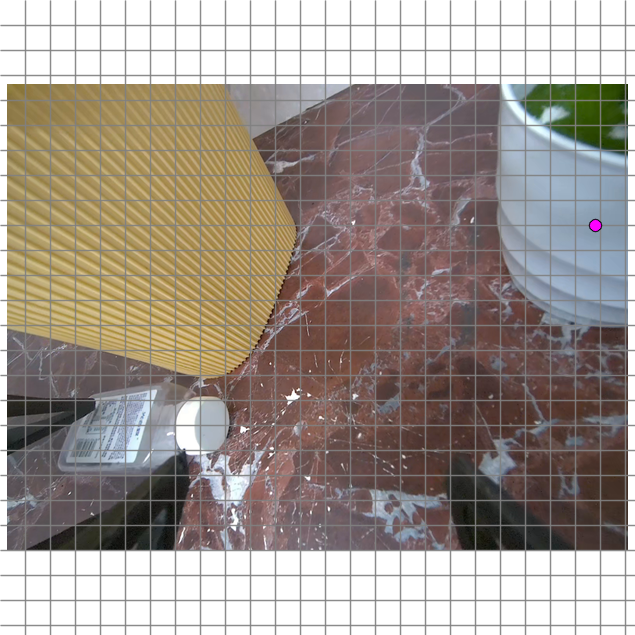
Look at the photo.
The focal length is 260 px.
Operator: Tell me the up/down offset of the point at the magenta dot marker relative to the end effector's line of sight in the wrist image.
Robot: Up by 0.074 m.
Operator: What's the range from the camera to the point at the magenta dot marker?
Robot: Around 0.088 m.
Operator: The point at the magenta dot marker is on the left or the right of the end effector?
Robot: Right.
